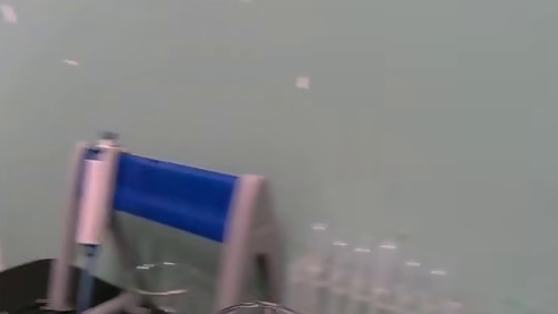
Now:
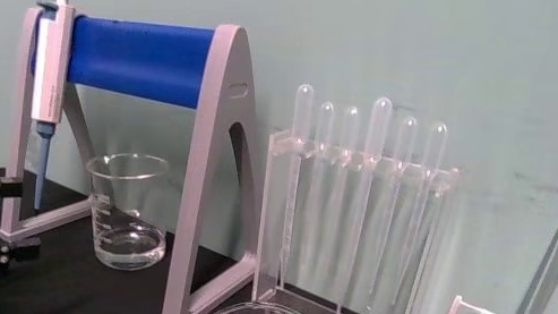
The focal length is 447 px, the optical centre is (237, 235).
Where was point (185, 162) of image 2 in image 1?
[213, 268]
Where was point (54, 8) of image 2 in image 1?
[101, 151]
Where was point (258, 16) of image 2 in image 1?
[276, 153]
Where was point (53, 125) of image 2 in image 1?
[96, 245]
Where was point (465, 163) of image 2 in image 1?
[466, 290]
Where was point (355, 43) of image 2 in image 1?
[362, 183]
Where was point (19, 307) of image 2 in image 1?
out of view
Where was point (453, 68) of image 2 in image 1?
[448, 211]
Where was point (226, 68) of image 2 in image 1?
[251, 213]
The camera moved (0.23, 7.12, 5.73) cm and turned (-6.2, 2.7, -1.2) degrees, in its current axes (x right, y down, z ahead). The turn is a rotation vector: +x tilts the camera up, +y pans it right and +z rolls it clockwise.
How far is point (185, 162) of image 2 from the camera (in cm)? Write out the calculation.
In image 1: (213, 268)
Lens distortion: small
Without the rotation = (213, 268) rotated by (6.2, -2.7, 1.2) degrees = (192, 219)
Disparity in y = 219 - 162 = 57 px
Pixels from centre = 219 - 235 = -16 px
Depth = (focal length · move down - pixels from centre · move ahead) / disparity = (447 · 7.12 - (-16) · 5.73) / 57 = (3182.64 - (-91.68)) / 57 = 3274.32 / 57 = 57.4 cm
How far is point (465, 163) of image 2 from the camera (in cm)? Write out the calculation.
In image 1: (466, 290)
Lens distortion: small
Without the rotation = (466, 290) rotated by (6.2, -2.7, 1.2) degrees = (438, 245)
Disparity in y = 245 - 163 = 82 px
Pixels from centre = 245 - 235 = 10 px
Depth = (focal length · move down - pixels from centre · move ahead) / disparity = (447 · 7.12 - 10 · 5.73) / 82 = (3182.64 - 57.3) / 82 = 3125.34 / 82 = 38.1 cm
